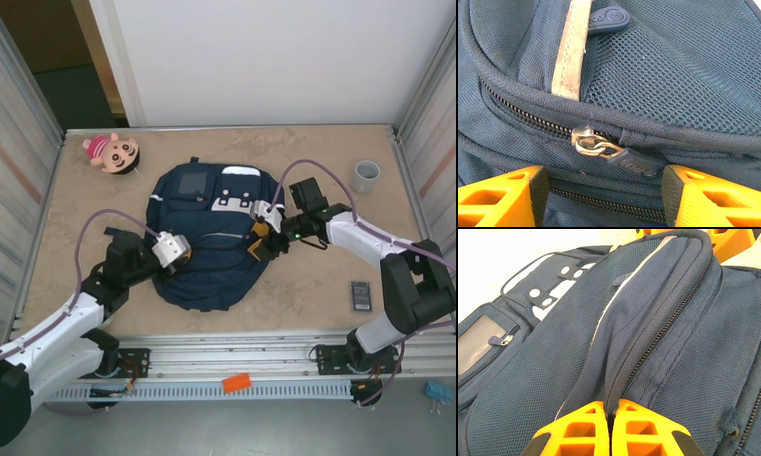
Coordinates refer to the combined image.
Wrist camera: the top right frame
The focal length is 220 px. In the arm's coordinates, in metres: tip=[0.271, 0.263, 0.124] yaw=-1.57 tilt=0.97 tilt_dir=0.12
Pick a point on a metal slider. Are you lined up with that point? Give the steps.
Metal slider: at (589, 145)
Where the gripper would land, going straight down: (610, 181)
Offset right in the image ~ -0.004 m
Offset up in the image ~ 0.009 m
Image right, in the arm's axes = (cos(yaw), sin(yaw)) = (cos(-1.57), sin(-1.57)) = (0.001, -1.000)
Image up, in the arm's axes = (-sin(yaw), cos(yaw)) = (1.000, 0.001)
Move = offset right * image right + offset up * image up = -0.004 * (0.001, -1.000) + 0.009 * (1.000, 0.001) = (0.009, 0.004) m
Target = tip + move = (0.271, 0.263) + (0.009, 0.004) = (0.280, 0.267) m
Length of the move = sqrt(0.009**2 + 0.004**2) = 0.010 m
Lined up (within 0.02 m)? 0.010 < 0.02, so yes
